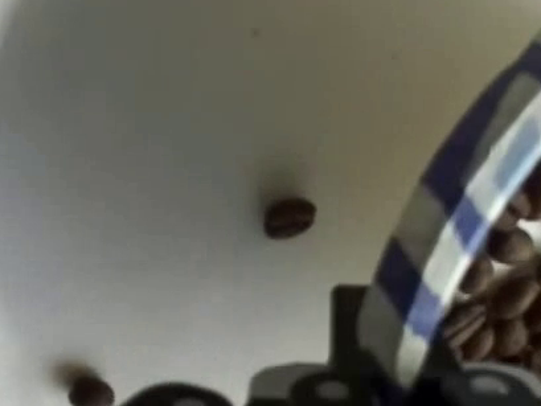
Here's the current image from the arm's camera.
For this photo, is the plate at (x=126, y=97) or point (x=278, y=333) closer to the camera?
The plate at (x=126, y=97)
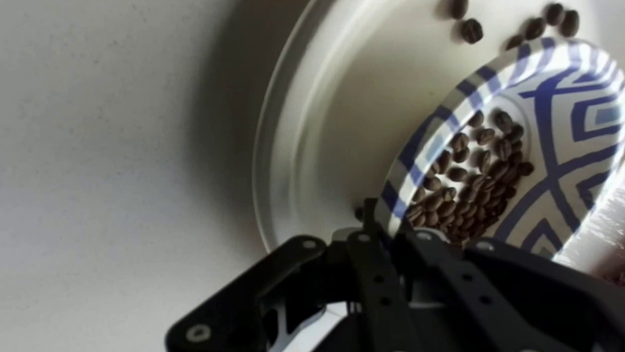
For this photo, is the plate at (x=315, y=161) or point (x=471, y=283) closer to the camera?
Point (x=471, y=283)
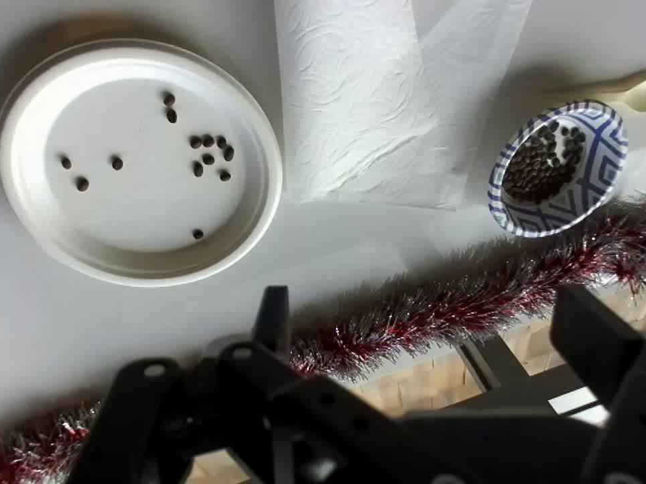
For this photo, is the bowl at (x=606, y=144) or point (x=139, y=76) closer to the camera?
Point (x=139, y=76)
